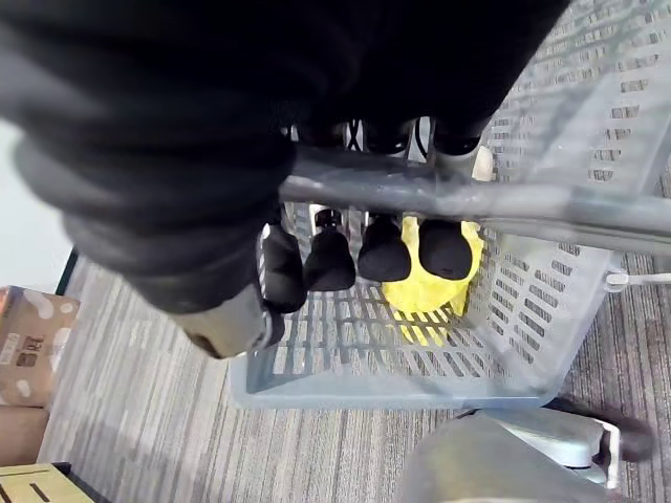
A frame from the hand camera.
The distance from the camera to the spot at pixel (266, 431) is 31in.
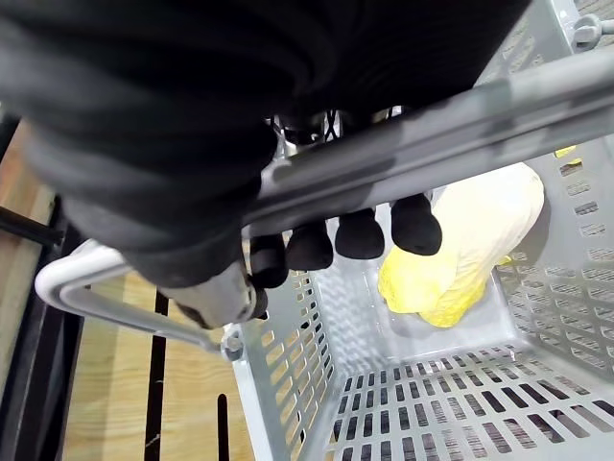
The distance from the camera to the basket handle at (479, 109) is 3in.
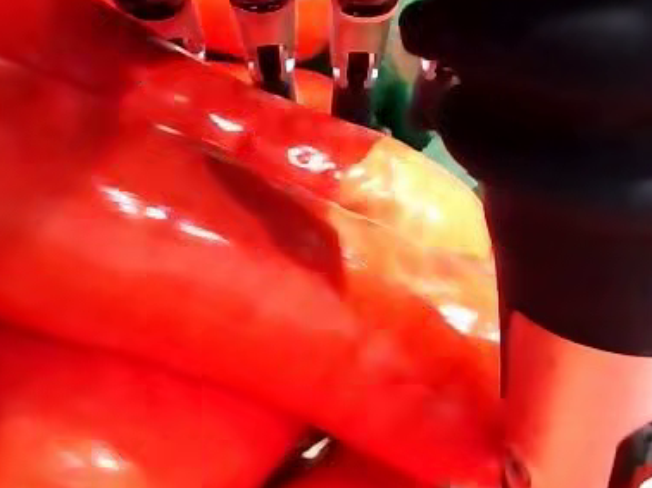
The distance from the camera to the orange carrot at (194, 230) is 3in.
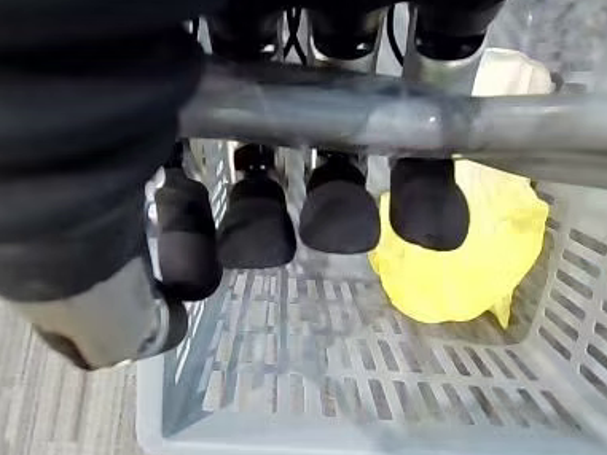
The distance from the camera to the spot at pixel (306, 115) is 4in.
